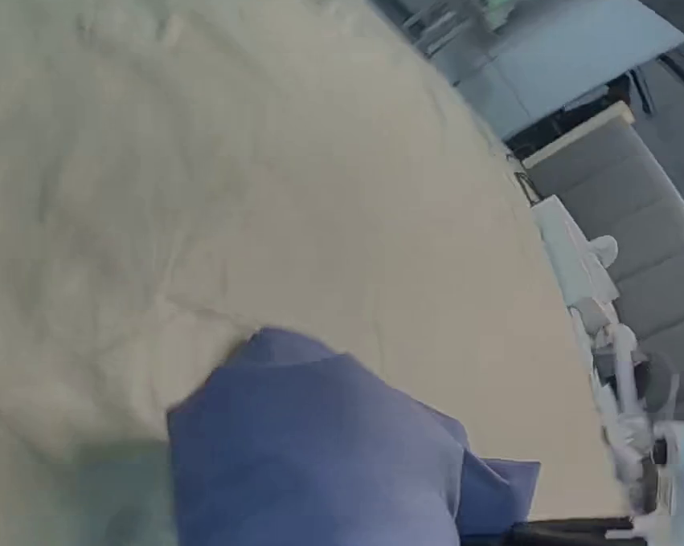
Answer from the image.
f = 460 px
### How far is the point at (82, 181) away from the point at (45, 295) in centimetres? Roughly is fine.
around 5 centimetres

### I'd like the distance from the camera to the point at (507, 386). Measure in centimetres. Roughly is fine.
around 33 centimetres

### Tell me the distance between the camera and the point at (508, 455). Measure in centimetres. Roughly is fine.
around 28 centimetres

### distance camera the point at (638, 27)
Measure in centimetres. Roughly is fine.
around 245 centimetres

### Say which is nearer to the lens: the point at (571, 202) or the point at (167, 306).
the point at (167, 306)

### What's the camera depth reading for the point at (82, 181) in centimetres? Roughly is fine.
around 14 centimetres

